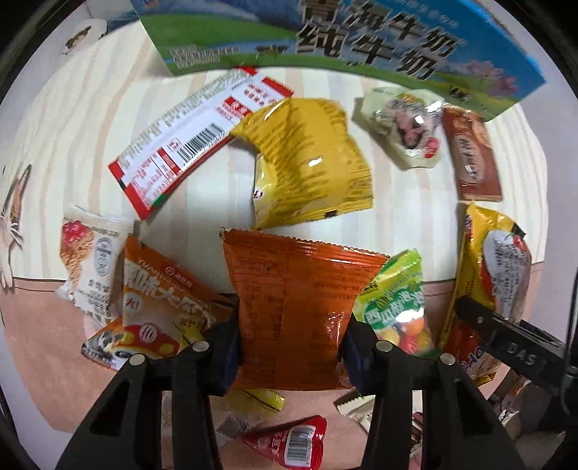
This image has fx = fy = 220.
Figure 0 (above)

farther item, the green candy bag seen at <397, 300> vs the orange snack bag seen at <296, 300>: green candy bag
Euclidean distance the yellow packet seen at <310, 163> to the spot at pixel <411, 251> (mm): 79
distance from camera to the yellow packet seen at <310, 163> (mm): 105
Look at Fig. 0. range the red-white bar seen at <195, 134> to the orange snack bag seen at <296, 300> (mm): 112
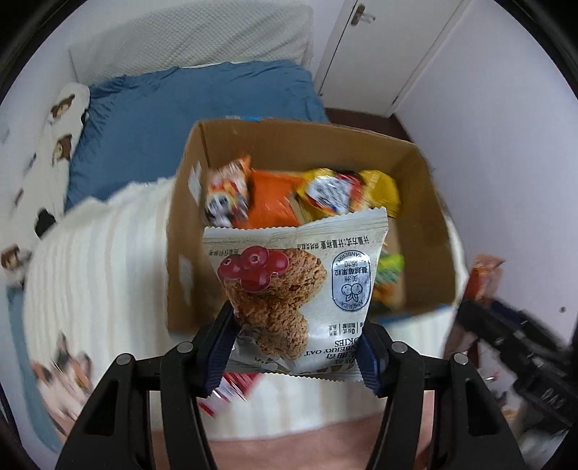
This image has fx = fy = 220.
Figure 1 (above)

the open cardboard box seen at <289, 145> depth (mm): 295
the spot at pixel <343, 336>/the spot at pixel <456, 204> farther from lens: spot at pixel <456, 204>
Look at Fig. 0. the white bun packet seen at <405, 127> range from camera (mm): 123
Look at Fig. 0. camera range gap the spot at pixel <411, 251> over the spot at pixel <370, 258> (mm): 32
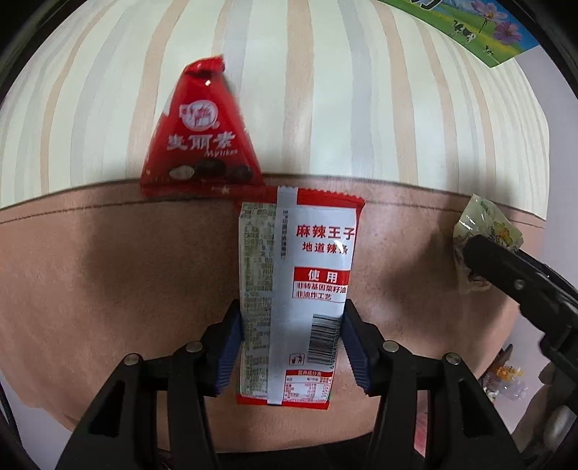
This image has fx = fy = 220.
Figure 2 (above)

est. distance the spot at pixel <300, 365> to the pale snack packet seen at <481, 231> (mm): 141
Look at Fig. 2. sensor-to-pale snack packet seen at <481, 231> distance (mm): 108
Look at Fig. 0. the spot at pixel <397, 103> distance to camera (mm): 123
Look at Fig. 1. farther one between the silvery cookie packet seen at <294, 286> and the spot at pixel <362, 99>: spot at pixel <362, 99>
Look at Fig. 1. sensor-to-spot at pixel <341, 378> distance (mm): 100
